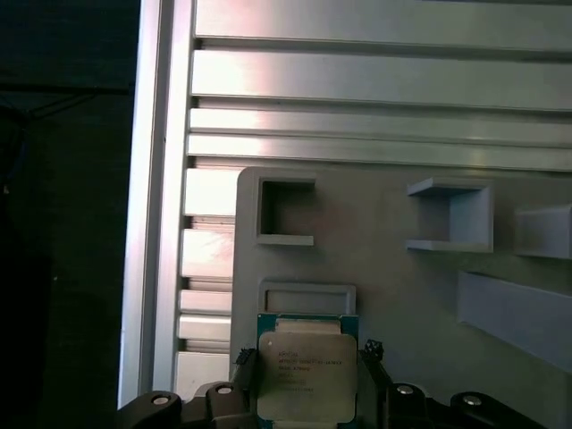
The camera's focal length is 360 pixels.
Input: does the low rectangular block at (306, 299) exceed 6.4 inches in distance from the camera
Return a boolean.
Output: true
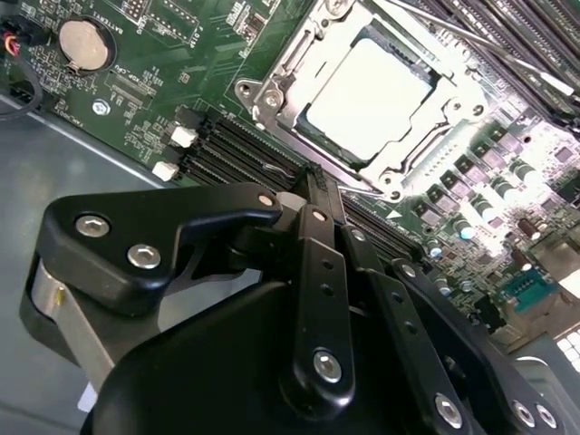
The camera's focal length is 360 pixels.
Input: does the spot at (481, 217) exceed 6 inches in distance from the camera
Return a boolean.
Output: true
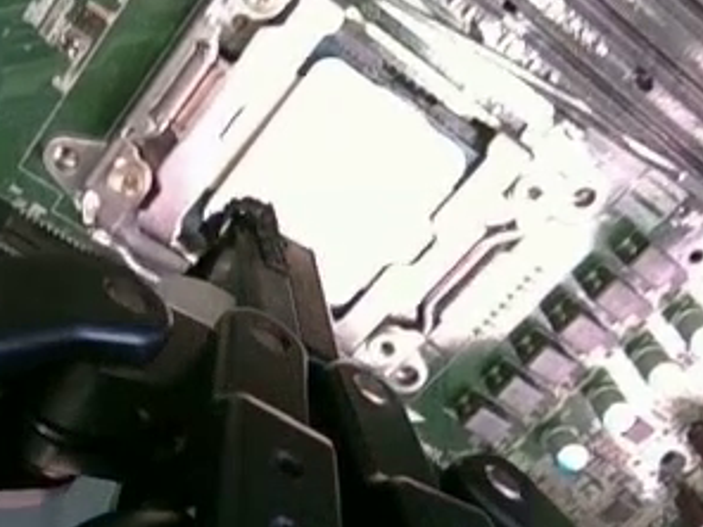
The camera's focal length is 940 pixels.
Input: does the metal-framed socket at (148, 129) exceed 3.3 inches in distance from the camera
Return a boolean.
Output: true
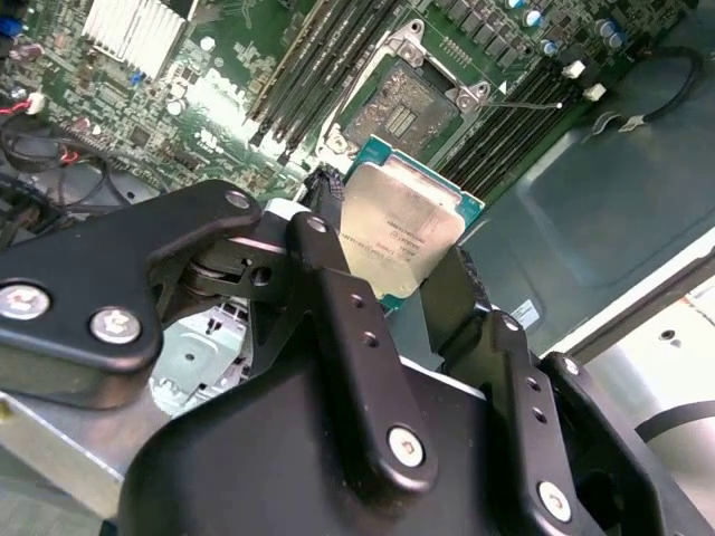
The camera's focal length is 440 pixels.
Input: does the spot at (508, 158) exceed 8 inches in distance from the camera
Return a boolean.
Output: true
